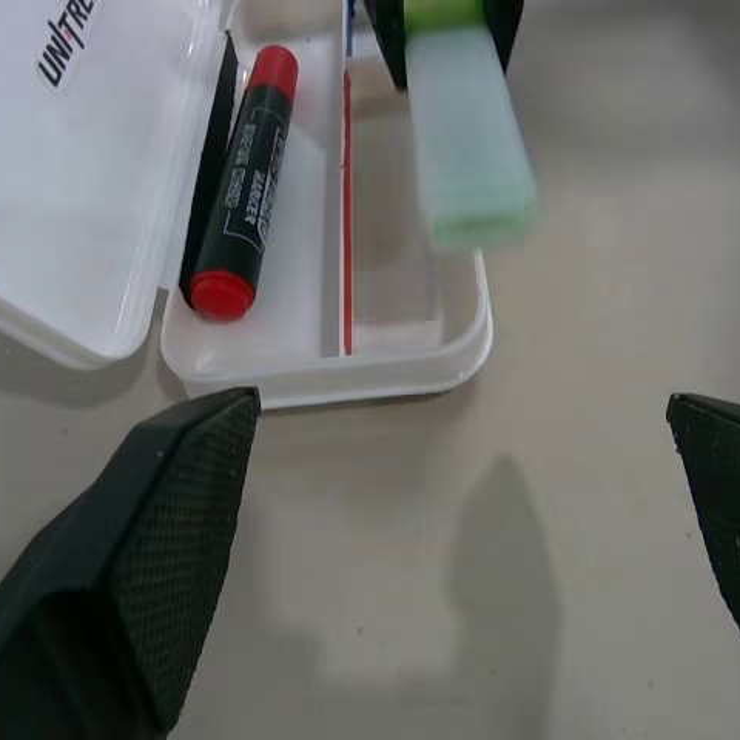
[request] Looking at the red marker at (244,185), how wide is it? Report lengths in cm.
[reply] 1.6 centimetres
